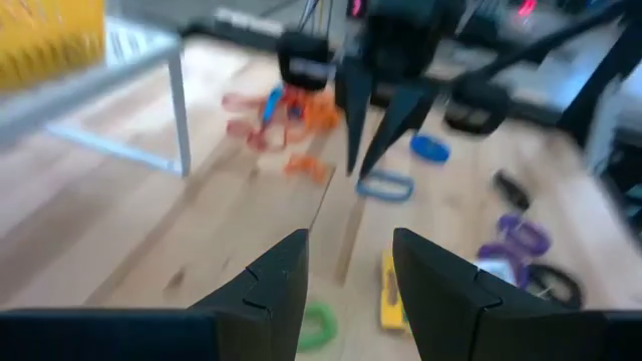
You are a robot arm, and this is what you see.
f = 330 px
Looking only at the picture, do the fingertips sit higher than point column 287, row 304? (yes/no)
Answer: Yes.
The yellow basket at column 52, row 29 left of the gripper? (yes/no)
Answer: Yes.
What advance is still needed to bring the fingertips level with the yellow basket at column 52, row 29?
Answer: Around 8.5 centimeters forward.
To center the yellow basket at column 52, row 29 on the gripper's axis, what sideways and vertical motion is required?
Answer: Move 15.0 centimeters left and 7.3 centimeters up.
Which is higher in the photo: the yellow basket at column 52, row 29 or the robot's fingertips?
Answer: The yellow basket at column 52, row 29 is higher in the photo.
